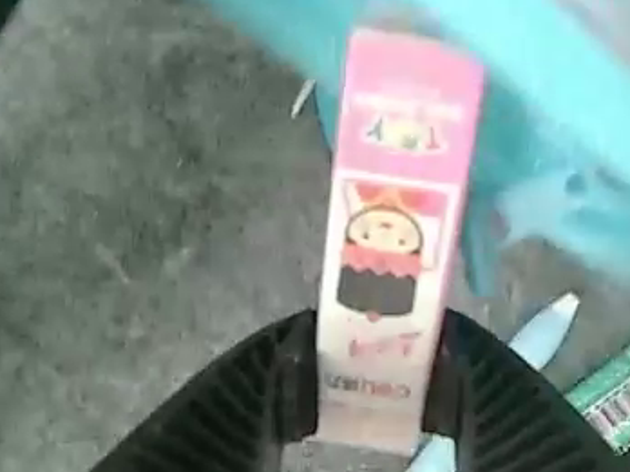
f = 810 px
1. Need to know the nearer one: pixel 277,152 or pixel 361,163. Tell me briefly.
I'd say pixel 361,163.
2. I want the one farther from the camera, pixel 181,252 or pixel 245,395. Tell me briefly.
pixel 181,252
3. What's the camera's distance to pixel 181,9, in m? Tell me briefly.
Somewhere near 0.200 m.
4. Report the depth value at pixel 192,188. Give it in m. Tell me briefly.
That's 0.214 m.
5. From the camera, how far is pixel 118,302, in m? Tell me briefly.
Estimated at 0.226 m.
